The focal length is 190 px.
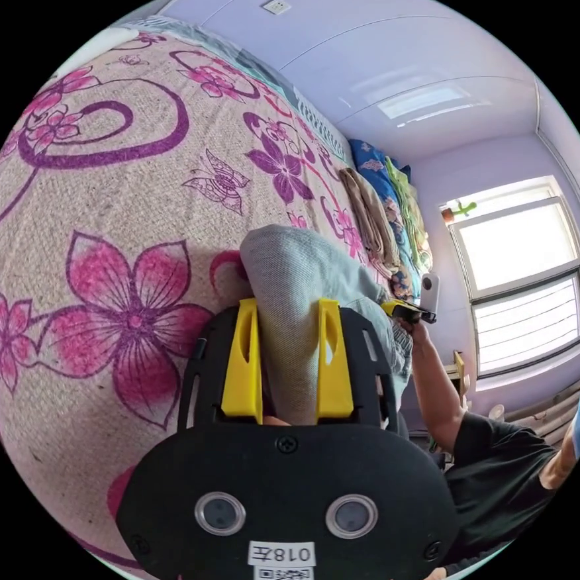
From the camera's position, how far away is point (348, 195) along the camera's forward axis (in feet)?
2.531

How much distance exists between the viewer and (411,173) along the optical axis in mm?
1706

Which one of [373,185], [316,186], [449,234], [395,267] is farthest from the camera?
[449,234]

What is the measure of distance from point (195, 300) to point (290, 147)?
1.673 feet

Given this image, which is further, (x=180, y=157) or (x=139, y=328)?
(x=180, y=157)

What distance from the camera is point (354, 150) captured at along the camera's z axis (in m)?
1.400

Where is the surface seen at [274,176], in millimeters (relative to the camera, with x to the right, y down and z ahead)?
(-33, -239, 352)

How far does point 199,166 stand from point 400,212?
1449 mm

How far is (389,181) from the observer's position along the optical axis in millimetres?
1237

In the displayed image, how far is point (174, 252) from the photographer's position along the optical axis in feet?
0.553

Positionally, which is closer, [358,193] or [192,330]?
[192,330]

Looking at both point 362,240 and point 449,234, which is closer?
point 362,240

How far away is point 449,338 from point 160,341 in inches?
85.88

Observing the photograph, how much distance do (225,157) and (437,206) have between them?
2.266 metres

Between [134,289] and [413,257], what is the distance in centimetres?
141.9

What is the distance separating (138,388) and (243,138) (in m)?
0.440

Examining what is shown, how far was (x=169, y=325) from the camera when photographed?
14.8cm

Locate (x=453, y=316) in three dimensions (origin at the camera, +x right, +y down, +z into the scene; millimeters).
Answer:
(1637, 238, 1410)

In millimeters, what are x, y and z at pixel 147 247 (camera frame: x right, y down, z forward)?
(-137, -42, 146)

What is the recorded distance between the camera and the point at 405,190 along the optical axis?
1354 millimetres

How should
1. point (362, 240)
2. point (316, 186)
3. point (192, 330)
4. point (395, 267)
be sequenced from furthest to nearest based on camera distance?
1. point (395, 267)
2. point (362, 240)
3. point (316, 186)
4. point (192, 330)

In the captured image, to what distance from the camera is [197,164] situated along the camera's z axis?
0.213 meters

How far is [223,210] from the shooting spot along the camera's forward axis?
0.766 ft
